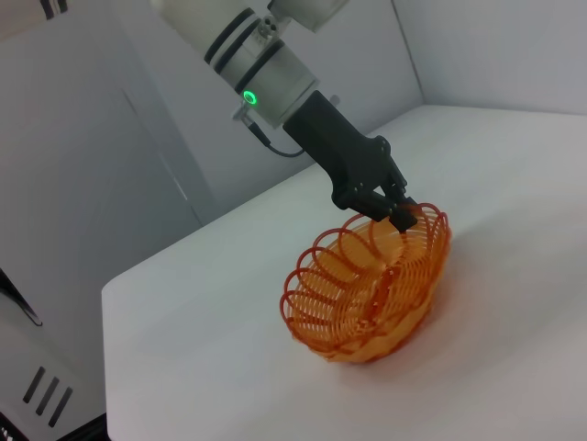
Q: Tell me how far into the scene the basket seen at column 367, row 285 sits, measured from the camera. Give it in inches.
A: 19 inches.
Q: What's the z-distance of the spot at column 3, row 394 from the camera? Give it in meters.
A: 1.24 meters.
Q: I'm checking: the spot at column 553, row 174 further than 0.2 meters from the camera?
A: Yes.
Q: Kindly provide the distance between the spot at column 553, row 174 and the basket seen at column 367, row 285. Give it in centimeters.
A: 22 centimeters.
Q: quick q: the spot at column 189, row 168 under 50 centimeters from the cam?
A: No.
